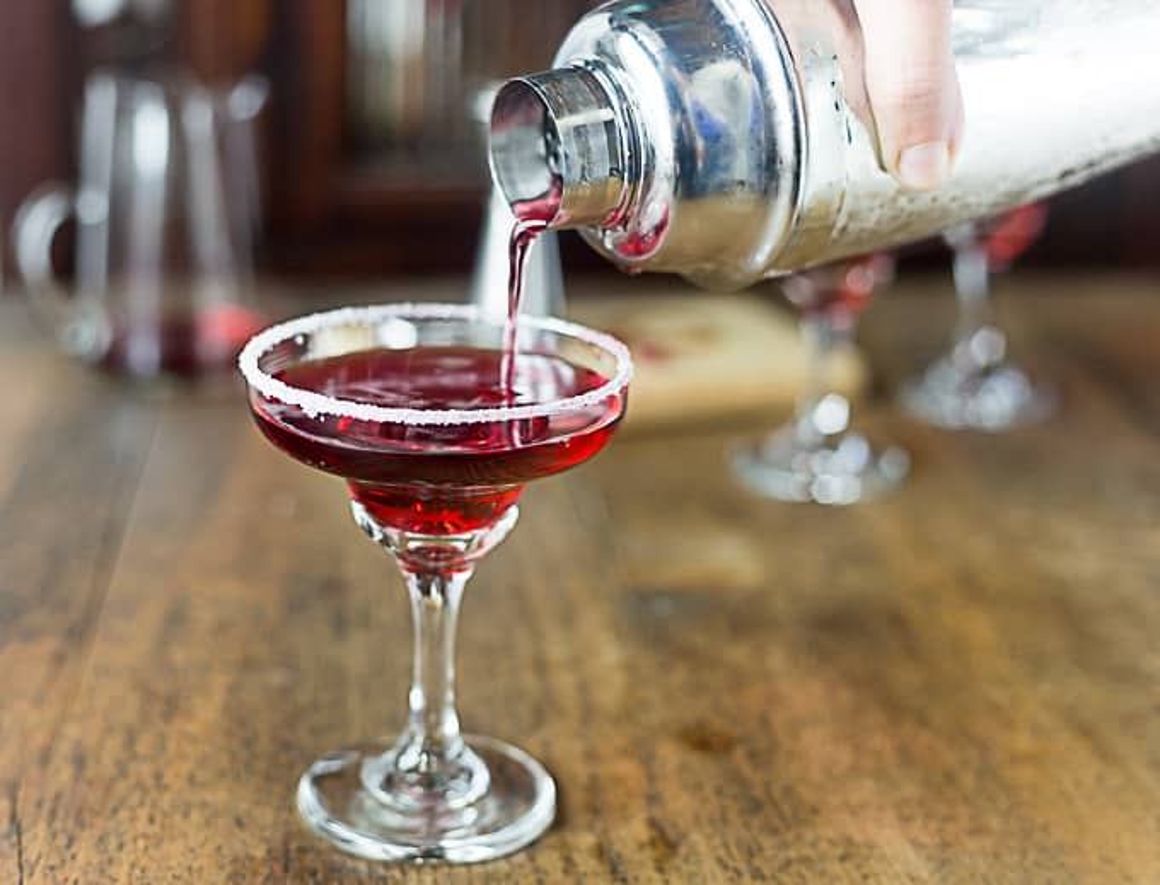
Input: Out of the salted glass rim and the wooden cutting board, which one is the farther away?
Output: wooden cutting board
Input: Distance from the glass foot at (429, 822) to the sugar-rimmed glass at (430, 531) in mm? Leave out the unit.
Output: 90
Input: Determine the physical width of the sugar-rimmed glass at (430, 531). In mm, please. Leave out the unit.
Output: 102
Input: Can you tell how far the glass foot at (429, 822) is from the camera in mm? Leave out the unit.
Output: 828
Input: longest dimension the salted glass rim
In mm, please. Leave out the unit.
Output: 113
